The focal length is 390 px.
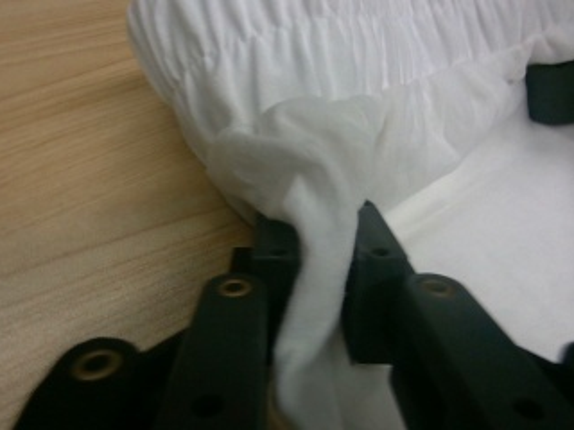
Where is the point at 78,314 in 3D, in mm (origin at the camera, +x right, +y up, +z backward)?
(-50, -24, -92)

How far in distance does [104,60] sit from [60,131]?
0.111ft

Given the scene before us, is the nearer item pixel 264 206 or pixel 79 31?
pixel 264 206

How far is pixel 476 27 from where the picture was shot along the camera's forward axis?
0.125m

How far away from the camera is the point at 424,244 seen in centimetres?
10.5

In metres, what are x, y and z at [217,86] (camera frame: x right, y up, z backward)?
(-0.017, 0.032, -0.095)

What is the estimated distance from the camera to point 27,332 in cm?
8.9

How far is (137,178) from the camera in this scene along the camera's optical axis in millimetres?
114

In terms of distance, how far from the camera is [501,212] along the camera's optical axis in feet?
0.401

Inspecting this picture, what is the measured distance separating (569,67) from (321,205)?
10.2 cm

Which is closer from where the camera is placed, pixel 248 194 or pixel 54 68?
pixel 248 194

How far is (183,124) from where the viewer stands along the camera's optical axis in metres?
0.101

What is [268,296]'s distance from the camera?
0.076 m

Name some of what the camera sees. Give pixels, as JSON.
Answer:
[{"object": "gathered elastic band", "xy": [348, 51]}]

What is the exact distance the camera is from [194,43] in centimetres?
9.5

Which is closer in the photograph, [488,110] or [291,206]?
[291,206]

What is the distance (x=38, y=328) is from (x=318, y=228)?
0.070 m

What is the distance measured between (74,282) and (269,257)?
0.054 meters
